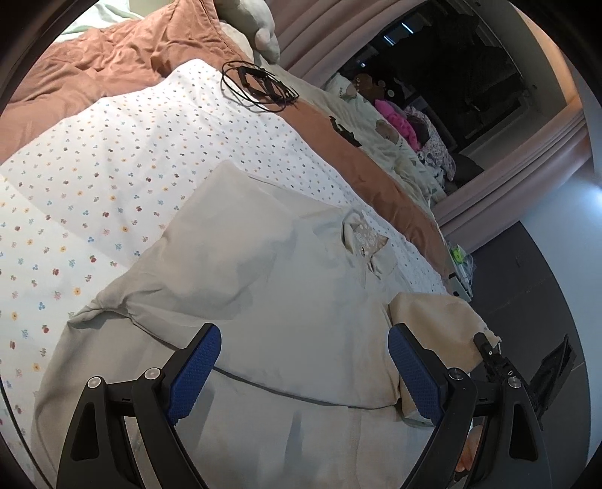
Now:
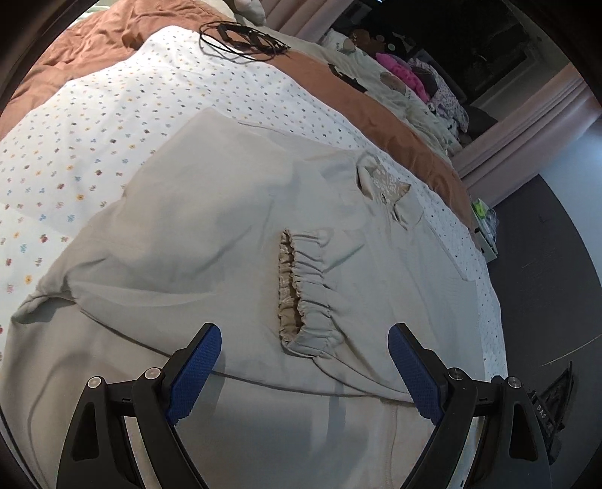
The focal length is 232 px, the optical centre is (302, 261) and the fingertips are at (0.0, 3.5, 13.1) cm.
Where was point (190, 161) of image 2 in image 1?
[214, 214]
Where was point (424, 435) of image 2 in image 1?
[390, 440]
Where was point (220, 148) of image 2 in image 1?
[237, 204]
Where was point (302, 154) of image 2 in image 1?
[299, 212]
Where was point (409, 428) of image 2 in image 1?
[372, 433]
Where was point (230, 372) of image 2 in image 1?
[243, 376]
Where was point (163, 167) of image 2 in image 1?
[194, 216]
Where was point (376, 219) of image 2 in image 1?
[354, 270]
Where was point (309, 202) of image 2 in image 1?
[303, 256]
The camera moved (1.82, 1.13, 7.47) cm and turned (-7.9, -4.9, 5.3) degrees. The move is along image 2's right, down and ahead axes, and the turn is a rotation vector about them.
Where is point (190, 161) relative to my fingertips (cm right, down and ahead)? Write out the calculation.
In image 1: (214, 214)
Lens distortion: too large to triangulate
Estimated depth ≈ 19.4 cm
Right of the camera ≈ -11.0 cm
Down from the camera ≈ -9.9 cm
From the fingertips = (right, down, depth) - fingertips = (-11.0, -9.9, 19.4) - (0.0, 3.5, 13.1) = (-11.0, -13.4, 6.3) cm
Between the fingers? no
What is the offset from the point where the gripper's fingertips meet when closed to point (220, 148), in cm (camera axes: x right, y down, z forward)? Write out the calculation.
In image 1: (237, 204)
Lens distortion: too large to triangulate
Estimated depth ≈ 22.1 cm
Right of the camera ≈ -9.0 cm
Down from the camera ≈ -12.4 cm
From the fingertips = (right, down, depth) - fingertips = (-9.0, -12.4, 22.1) - (0.0, 3.5, 13.1) = (-9.0, -15.9, 9.0) cm
Between the fingers? no
